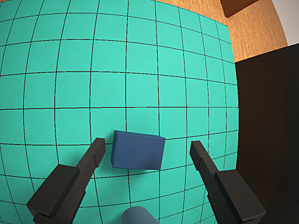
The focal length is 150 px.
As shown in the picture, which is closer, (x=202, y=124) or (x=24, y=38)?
(x=24, y=38)

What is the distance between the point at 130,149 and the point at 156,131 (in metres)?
0.058

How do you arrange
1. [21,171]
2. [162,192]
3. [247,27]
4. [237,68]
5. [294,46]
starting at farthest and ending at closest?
[247,27], [237,68], [294,46], [162,192], [21,171]

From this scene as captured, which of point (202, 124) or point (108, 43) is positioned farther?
point (202, 124)

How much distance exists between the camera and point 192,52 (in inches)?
9.74

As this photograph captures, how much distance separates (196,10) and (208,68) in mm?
1625

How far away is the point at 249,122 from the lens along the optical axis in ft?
1.702

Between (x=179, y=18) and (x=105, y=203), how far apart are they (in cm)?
34.2

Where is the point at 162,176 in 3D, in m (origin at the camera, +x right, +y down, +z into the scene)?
(0.021, 0.103, 0.224)

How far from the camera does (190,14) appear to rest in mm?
251

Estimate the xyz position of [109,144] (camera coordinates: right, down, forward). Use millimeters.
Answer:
(-55, 44, 197)

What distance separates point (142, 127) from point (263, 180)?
559 mm

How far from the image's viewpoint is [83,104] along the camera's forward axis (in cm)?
18.6

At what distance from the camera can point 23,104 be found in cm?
15.5

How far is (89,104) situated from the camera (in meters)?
0.189

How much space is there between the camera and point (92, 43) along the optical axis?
0.622 feet

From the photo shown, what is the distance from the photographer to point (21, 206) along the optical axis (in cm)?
14.1

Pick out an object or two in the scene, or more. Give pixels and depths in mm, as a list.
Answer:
- block (137, 150): 179 mm
